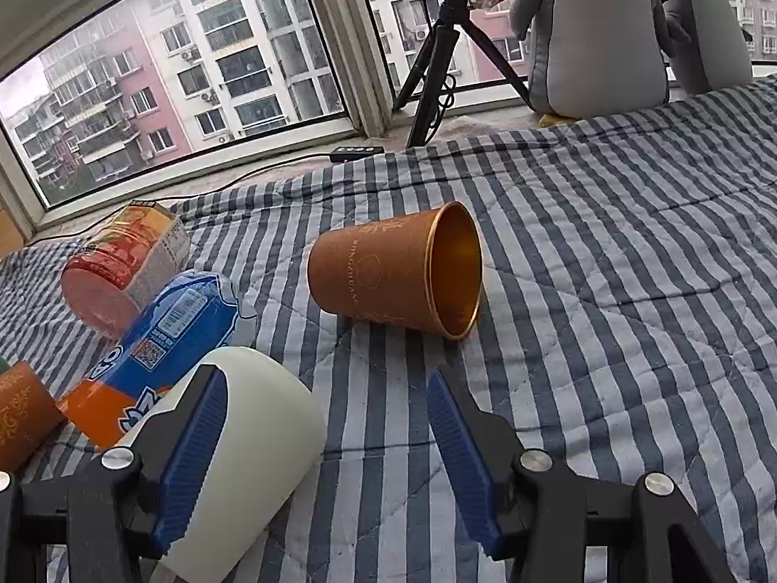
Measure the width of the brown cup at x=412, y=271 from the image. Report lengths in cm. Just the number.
5.8
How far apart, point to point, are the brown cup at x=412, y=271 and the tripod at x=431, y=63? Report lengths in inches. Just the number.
11.9
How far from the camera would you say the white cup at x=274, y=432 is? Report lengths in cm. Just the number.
16.7
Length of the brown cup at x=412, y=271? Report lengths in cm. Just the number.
9.9
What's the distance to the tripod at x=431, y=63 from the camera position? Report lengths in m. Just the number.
0.413
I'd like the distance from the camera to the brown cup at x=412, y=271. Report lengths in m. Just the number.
0.204
